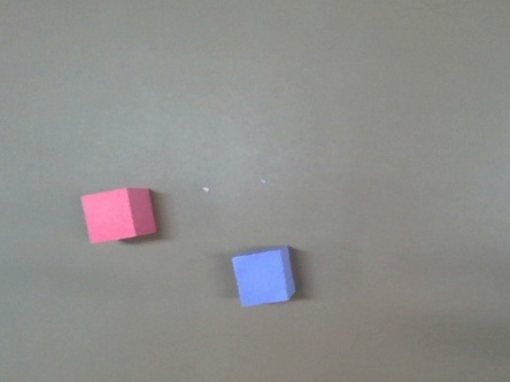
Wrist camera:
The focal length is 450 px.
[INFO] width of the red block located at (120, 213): 8.0 cm
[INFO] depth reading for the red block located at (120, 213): 53.7 cm
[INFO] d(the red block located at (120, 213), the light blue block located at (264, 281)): 19.4 cm
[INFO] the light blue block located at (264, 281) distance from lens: 53.6 cm
